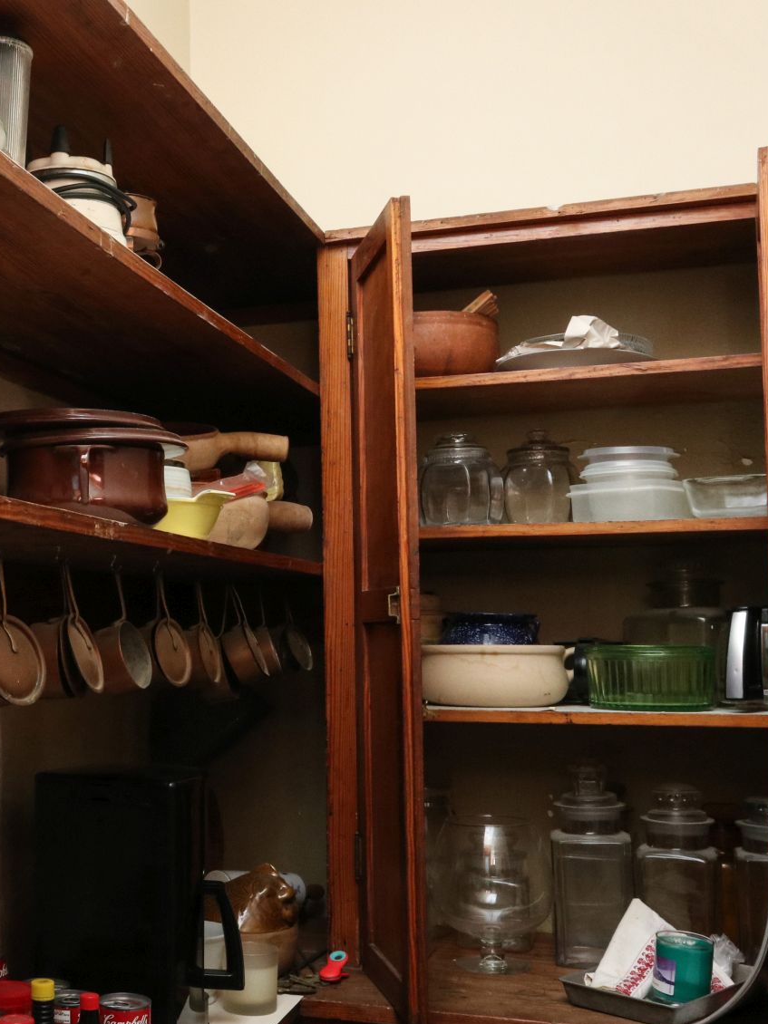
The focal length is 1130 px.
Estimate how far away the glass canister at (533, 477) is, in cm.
212.5
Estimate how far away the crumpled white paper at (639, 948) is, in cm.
186.8
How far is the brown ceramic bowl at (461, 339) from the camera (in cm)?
208.0
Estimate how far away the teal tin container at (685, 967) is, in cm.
177.2
